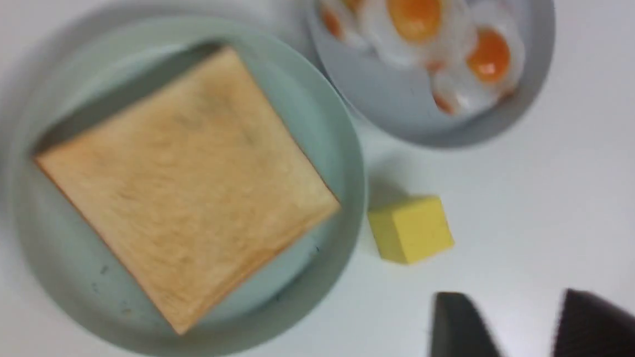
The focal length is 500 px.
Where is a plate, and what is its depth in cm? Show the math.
Location: (89, 283)
Opposite edges: (27, 262), (346, 112)
Size in pixels = sqrt((346 - 27)**2 + (262 - 112)**2) = 353 px
Actual size ~ 18.7 cm
Depth = focal length * actual size / size in pixels = 500 * 18.7 / 353 = 26.5 cm
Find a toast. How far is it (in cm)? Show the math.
Location: (189, 180)
Opposite edges: (108, 245), (275, 112)
Size in pixels = sqrt((275 - 108)**2 + (245 - 112)**2) = 213 px
Actual size ~ 11.4 cm
Depth = focal length * actual size / size in pixels = 500 * 11.4 / 213 = 26.8 cm
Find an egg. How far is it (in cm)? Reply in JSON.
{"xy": [417, 31], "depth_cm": 31.7}
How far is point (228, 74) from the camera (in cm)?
27.4
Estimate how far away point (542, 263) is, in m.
0.38
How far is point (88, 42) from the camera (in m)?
0.27
